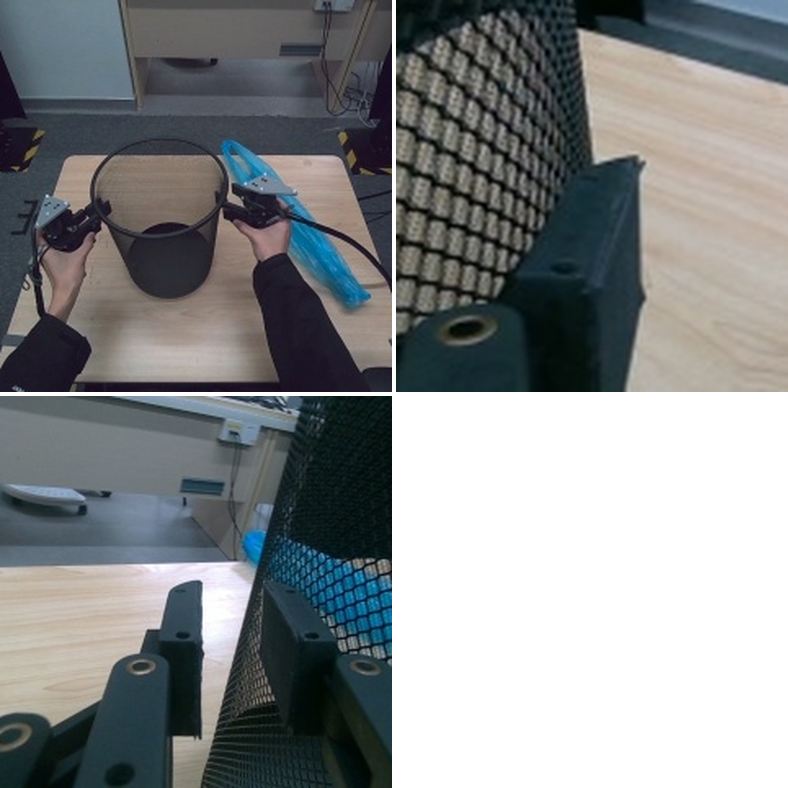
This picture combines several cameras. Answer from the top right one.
In this picture, how far from the camera is the spot at pixel [688, 302]? -> Roughly 304 millimetres.
In this picture, how far from the camera is the spot at pixel [562, 339]? -> Roughly 74 millimetres.
In this picture, how far from the camera is the spot at pixel [549, 327]? -> Roughly 74 millimetres.
In this picture, how far from the camera is the spot at pixel [780, 149]? -> Roughly 376 millimetres.
